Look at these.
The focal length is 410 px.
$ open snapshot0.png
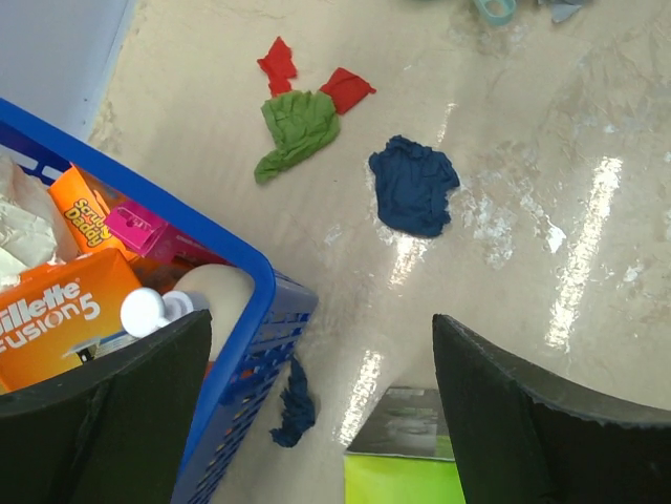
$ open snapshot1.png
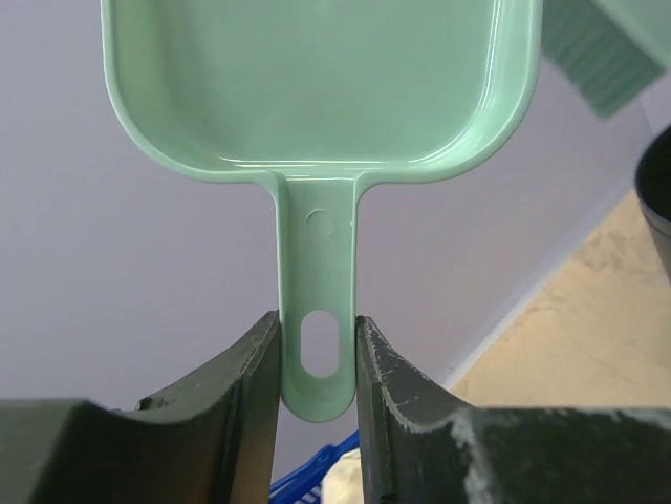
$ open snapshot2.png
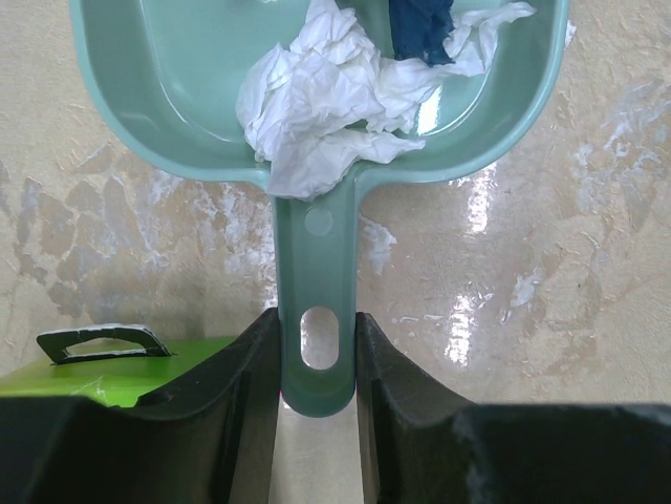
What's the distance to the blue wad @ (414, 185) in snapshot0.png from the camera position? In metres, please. 0.397 m
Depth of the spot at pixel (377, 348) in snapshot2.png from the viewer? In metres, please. 0.106 m
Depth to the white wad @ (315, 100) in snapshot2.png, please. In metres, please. 0.118 m
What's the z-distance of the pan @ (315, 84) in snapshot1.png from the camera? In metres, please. 0.149 m
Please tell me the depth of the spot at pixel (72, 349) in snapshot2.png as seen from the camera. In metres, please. 0.174 m
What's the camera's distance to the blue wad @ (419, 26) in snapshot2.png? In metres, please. 0.116 m
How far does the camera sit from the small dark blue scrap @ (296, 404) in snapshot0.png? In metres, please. 0.397 m
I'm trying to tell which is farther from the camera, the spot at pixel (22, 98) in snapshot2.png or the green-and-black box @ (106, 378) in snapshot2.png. the spot at pixel (22, 98) in snapshot2.png
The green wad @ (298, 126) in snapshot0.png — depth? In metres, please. 0.437 m
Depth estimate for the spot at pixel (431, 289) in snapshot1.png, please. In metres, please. 0.692 m
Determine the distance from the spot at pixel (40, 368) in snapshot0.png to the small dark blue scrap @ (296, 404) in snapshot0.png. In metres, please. 0.215 m
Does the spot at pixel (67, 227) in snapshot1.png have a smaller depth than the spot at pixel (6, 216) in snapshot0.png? no
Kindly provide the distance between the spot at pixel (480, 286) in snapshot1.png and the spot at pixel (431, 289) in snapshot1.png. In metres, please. 0.101 m
